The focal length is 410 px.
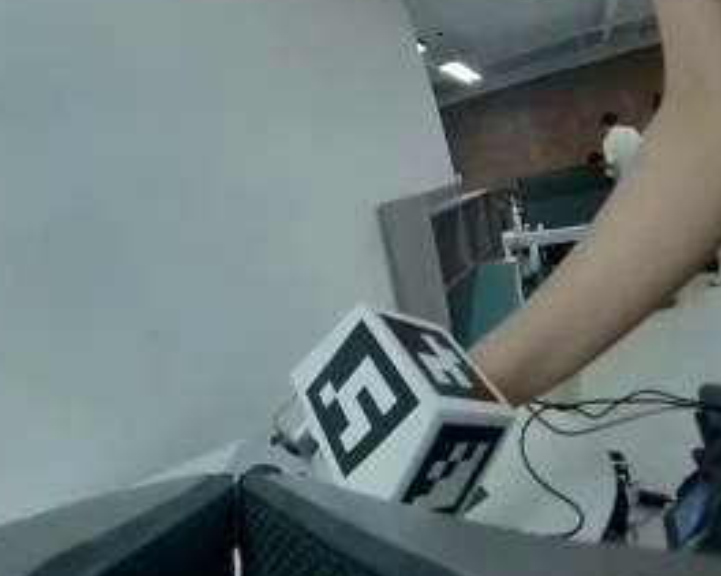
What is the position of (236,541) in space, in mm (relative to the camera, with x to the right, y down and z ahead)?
(-30, 71, 101)

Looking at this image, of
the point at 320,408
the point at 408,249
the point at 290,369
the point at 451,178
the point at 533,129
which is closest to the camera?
the point at 320,408

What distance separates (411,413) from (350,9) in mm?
1549

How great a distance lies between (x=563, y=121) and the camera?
4999mm

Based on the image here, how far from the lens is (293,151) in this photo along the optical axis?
0.92 meters

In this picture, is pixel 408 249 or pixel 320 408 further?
pixel 408 249

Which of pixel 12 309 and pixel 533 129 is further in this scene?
pixel 533 129

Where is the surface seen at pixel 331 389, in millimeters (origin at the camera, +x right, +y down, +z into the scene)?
(-12, 48, 194)

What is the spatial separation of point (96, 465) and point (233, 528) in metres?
0.52

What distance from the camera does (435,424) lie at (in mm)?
156

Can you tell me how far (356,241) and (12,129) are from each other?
861mm

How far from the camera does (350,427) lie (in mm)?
179

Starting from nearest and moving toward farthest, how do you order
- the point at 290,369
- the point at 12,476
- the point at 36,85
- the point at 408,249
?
the point at 12,476
the point at 36,85
the point at 290,369
the point at 408,249

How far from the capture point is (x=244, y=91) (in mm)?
796

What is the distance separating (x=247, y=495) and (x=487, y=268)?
1.53 metres

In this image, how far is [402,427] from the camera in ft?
0.53

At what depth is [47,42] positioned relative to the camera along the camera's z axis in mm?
428

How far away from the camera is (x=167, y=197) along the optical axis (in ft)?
2.00

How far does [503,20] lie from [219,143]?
4.59 meters

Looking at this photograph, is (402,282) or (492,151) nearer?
(402,282)

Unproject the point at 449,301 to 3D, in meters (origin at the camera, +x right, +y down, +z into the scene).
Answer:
(0.266, 0.041, 1.281)

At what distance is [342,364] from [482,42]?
17.903ft

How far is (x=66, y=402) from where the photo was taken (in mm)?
438
